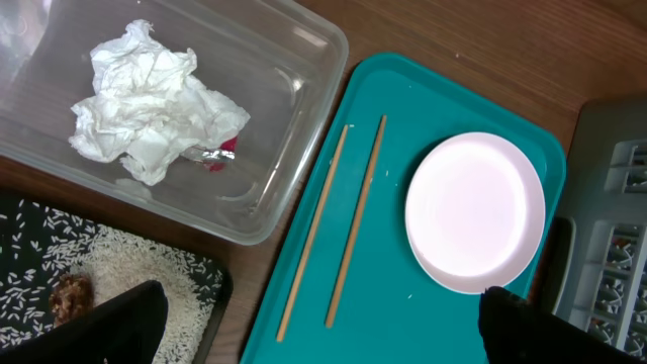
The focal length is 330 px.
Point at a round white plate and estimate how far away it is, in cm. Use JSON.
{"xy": [475, 210], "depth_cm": 39.5}
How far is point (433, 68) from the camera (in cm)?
38.9
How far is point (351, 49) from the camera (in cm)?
36.7
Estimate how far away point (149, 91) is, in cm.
27.5
